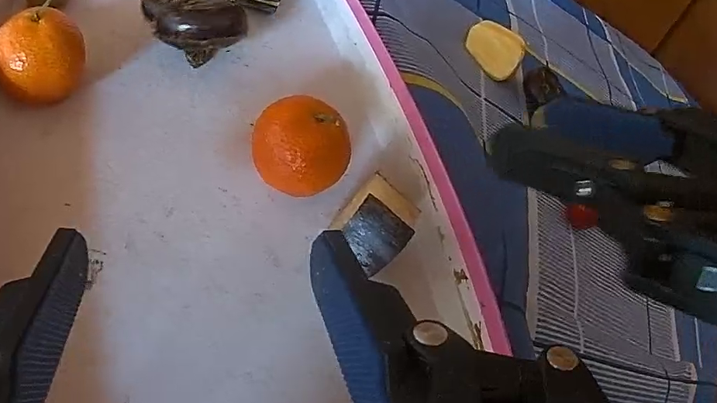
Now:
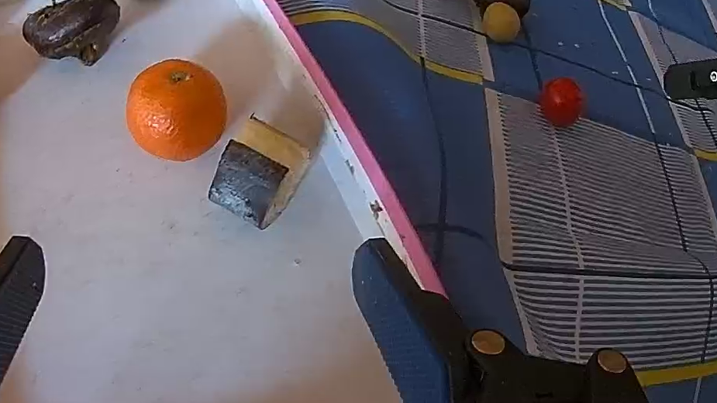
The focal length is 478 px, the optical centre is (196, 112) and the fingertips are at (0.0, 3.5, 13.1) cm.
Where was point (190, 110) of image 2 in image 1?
[322, 152]
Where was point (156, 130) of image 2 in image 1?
[291, 166]
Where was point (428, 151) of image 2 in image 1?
[496, 232]
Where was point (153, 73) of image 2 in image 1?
[295, 106]
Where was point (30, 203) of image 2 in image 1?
[126, 207]
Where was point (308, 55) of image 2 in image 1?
[419, 120]
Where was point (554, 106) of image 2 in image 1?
[580, 211]
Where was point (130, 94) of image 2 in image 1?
[263, 121]
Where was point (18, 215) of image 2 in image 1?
[112, 219]
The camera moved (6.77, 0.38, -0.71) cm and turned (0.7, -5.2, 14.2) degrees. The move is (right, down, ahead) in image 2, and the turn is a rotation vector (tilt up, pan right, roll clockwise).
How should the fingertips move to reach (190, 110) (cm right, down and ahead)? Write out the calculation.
Match in image 1: (322, 152)
Lens distortion: small
Without the rotation = (322, 152) rotated by (-0.7, 5.2, -14.2) degrees = (376, 121)
Parallax in x = 376 − 190 = 186 px
Pixels from centre = 376 − 196 = 180 px
Depth = (focal length × move right − pixels from centre × move ahead) ÷ parallax = (478 × 6.77 − 180 × (-0.71)) ÷ 186 = (3236.06 − (-127.8)) ÷ 186 = 3363.86 ÷ 186 = 18.1 cm
Right of the camera = (x − centre x) × depth ÷ focal length = (190 − 196) × 18.1 ÷ 478 = -0.2 cm
Down from the camera = (y − centre y) × depth ÷ focal length = (110 − 112) × 18.1 ÷ 478 = -0.1 cm
Offset = (right, down, depth) − fingertips = (-0.2, -0.1, 18.1) − (0.0, 3.5, 13.1) = (-0.2, -3.6, 5.0) cm
Would the fingertips close on that exact spot? no
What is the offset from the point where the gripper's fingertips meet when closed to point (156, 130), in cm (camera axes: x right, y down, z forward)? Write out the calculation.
Match in image 1: (291, 166)
Lens distortion: small
Without the rotation = (291, 166) rotated by (-0.7, 5.2, -14.2) degrees = (348, 142)
Parallax in x = 348 − 156 = 192 px
Pixels from centre = 348 − 196 = 152 px
Depth = (focal length × move right − pixels from centre × move ahead) ÷ parallax = (478 × 6.77 − 152 × (-0.71)) ÷ 192 = (3236.06 − (-107.92)) ÷ 192 = 3343.98 ÷ 192 = 17.4 cm
Right of the camera = (x − centre x) × depth ÷ focal length = (156 − 196) × 17.4 ÷ 478 = -1.5 cm
Down from the camera = (y − centre y) × depth ÷ focal length = (130 − 112) × 17.4 ÷ 478 = 0.7 cm
Offset = (right, down, depth) − fingertips = (-1.5, 0.7, 17.4) − (0.0, 3.5, 13.1) = (-1.5, -2.8, 4.3) cm
Would the fingertips close on that exact spot? no
